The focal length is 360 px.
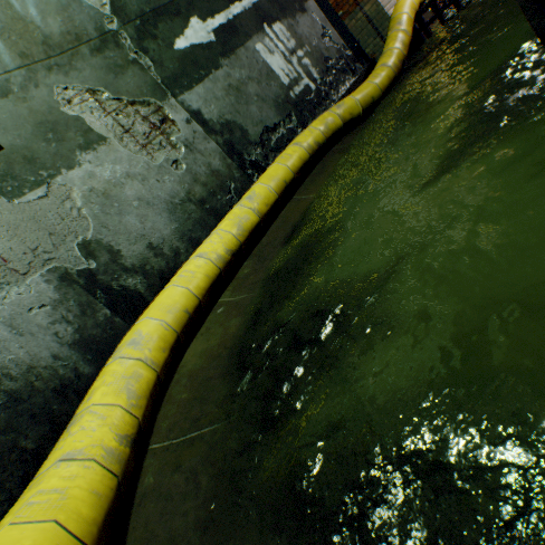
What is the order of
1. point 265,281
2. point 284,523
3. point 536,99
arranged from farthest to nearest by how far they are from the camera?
1. point 265,281
2. point 536,99
3. point 284,523

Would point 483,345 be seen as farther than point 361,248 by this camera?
No

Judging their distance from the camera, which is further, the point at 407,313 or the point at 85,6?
the point at 85,6

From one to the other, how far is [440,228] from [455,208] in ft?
0.60

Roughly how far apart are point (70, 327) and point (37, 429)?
83cm

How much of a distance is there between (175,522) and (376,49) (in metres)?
8.26

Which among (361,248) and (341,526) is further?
(361,248)

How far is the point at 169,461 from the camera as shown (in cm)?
197

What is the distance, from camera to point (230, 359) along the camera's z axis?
8.85ft

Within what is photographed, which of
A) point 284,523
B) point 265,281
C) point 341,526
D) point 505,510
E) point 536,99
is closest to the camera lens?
point 505,510

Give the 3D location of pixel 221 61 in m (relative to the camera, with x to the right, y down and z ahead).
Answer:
(-0.74, -3.01, 5.17)

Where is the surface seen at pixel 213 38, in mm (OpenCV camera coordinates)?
(-847, -3343, 5171)

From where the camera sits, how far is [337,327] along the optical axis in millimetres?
2339

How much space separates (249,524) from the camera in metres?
1.39

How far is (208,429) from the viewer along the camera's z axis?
2.10 metres

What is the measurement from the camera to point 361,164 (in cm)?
435

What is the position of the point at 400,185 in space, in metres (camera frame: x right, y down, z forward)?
(1.17, -0.79, 3.32)

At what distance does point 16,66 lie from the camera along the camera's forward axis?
11.1ft

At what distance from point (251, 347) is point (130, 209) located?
2.11m

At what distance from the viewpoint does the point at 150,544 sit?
1.52 meters

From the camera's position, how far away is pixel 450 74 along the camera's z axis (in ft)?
16.0

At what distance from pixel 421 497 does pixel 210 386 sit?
1.69 m

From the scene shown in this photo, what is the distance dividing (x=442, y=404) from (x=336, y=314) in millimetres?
1145
